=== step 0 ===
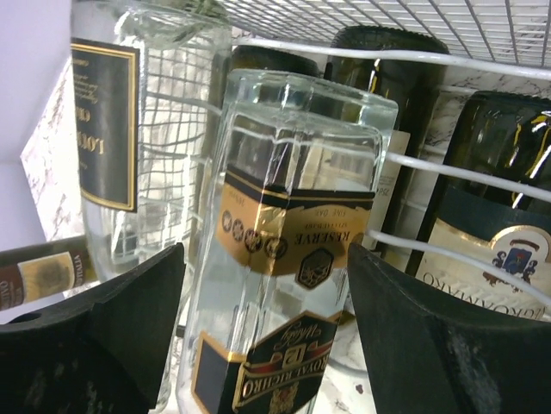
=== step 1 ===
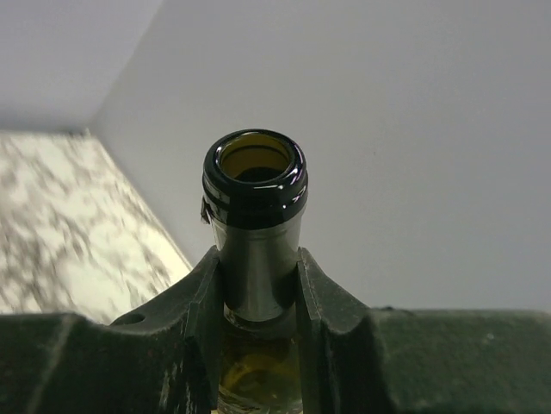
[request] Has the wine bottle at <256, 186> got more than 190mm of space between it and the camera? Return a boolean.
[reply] False
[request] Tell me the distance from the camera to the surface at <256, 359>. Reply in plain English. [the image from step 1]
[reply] The camera sees the surface at <256, 359> at a depth of 132mm.
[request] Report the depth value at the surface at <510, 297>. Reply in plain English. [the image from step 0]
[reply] From where the picture was taken, the surface at <510, 297> is about 164mm away.
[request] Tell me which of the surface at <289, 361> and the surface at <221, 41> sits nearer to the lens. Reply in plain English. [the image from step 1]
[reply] Of the surface at <289, 361> and the surface at <221, 41>, the lower depth value goes to the surface at <289, 361>.
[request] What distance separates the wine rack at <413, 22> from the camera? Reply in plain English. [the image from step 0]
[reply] Seen from the camera, the wine rack at <413, 22> lies at a depth of 166mm.
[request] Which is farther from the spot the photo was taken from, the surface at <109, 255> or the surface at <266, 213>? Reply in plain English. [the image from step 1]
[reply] Of the surface at <109, 255> and the surface at <266, 213>, the camera is farther from the surface at <109, 255>.
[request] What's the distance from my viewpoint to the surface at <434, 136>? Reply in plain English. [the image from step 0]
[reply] Measured from the camera, the surface at <434, 136> is 242mm away.
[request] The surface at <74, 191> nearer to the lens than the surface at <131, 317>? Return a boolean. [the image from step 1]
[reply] False
